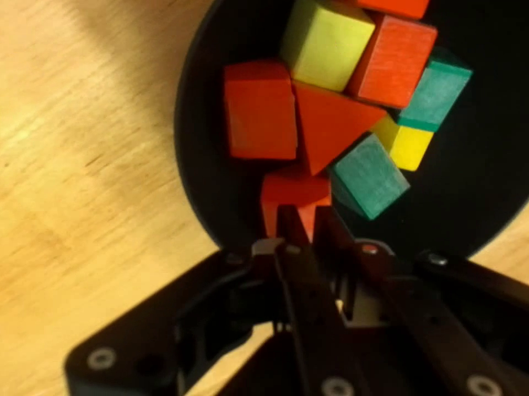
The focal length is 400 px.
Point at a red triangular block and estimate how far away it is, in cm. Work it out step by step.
Location: (337, 117)
Opposite edges: (298, 83), (350, 145)
Size in pixels = √((350 − 298)² + (145 − 83)²) = 81 px
Real size ≈ 3.7 cm
Depth = focal length × real size ÷ size in pixels = 400 × 3.7 ÷ 81 = 18.3 cm
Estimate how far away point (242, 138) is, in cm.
18.4
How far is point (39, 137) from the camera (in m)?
0.225
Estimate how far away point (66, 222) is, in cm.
24.7
